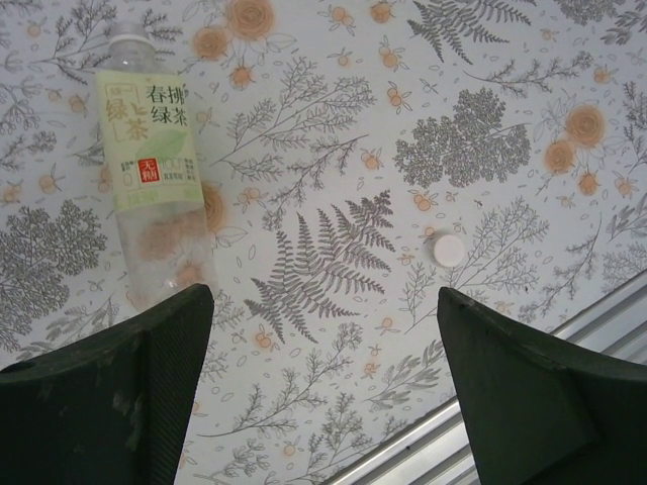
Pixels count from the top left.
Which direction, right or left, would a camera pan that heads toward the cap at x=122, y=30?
left
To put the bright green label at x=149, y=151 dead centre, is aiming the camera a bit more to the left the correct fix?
yes
